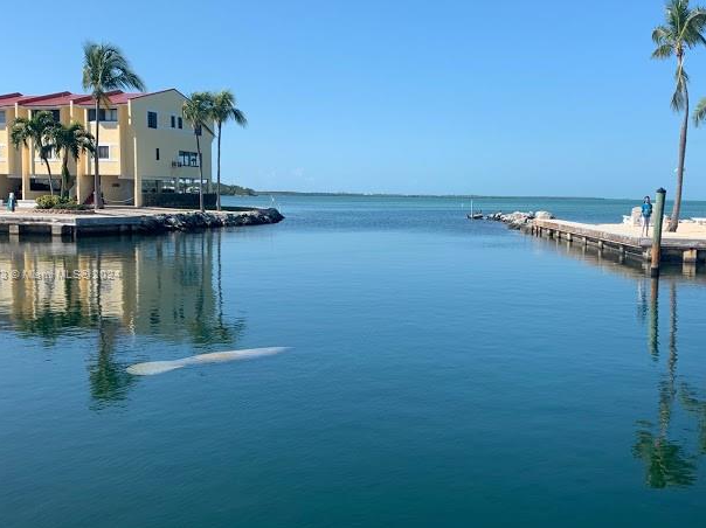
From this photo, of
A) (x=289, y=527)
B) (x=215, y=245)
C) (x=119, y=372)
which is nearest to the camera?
(x=289, y=527)

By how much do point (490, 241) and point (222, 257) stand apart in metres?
26.0

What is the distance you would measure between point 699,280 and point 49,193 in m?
60.6

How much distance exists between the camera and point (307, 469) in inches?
391

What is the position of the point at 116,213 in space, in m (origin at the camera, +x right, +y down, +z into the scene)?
(-18.82, -4.04, 59.86)

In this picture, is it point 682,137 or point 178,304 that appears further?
point 682,137

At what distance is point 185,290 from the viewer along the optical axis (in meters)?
27.3

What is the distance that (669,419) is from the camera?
11.9 m

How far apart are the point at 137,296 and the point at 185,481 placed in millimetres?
16886

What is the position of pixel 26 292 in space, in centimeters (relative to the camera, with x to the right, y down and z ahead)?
(-1125, 99, 2601)

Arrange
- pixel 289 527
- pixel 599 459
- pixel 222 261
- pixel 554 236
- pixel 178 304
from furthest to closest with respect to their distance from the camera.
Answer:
1. pixel 554 236
2. pixel 222 261
3. pixel 178 304
4. pixel 599 459
5. pixel 289 527

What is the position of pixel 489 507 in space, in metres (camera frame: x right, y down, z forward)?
(1.63, 2.92, 8.77)

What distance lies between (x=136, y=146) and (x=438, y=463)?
6245 centimetres

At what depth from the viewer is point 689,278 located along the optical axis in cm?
3109

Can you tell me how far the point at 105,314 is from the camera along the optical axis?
21.7 m

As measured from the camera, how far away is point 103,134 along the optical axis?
2666 inches

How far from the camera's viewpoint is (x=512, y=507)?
8.77 metres

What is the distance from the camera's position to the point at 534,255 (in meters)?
44.4

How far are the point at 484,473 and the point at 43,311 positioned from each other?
54.9 ft

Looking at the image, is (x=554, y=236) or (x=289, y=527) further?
(x=554, y=236)

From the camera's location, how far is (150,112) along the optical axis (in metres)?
69.3

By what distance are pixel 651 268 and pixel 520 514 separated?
1044 inches
